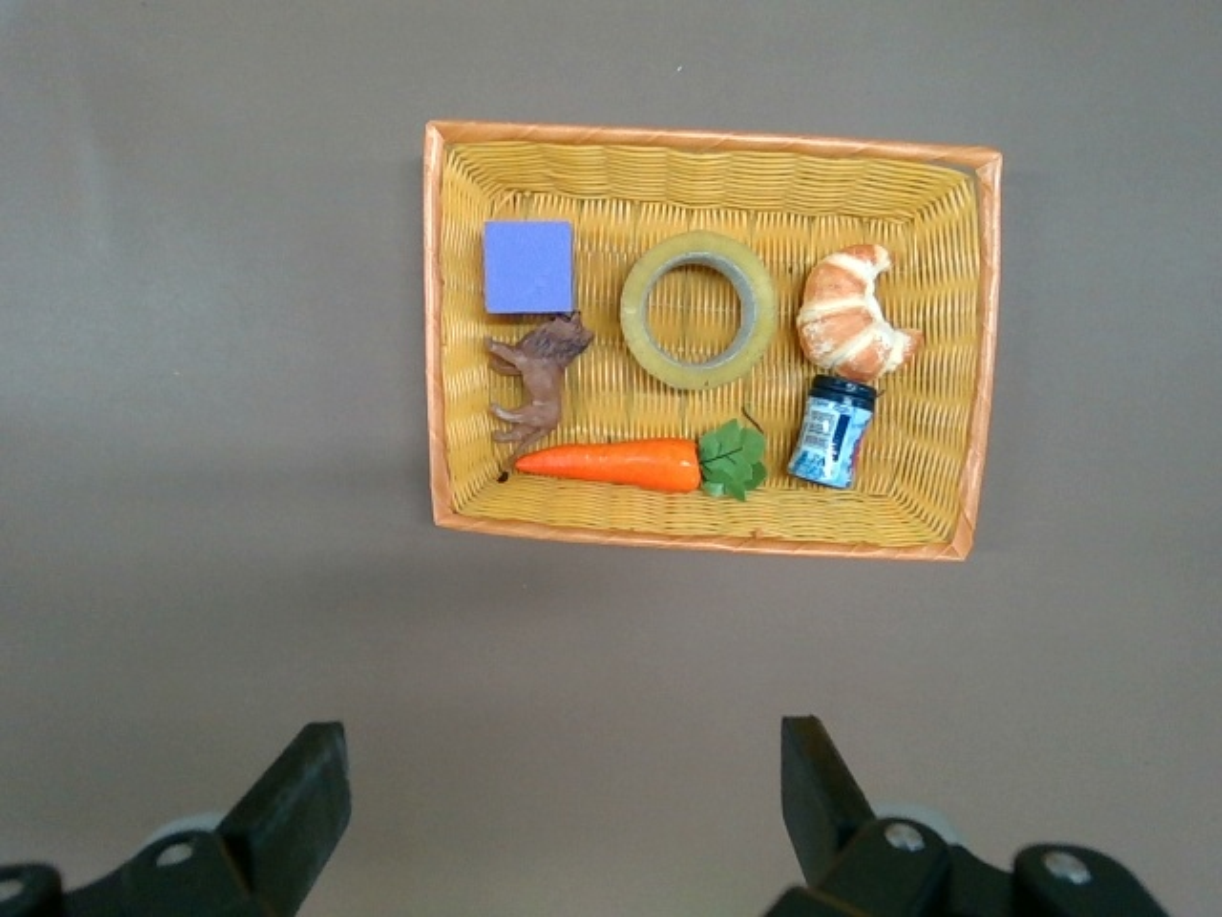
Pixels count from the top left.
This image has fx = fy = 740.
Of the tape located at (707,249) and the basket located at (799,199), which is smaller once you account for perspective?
the tape
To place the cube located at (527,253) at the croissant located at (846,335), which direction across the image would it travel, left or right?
right
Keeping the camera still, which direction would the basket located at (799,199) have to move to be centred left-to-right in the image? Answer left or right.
left
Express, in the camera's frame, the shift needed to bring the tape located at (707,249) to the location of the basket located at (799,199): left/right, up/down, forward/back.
70 mm to the right, 43 mm up, 21 mm forward
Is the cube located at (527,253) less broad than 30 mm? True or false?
false
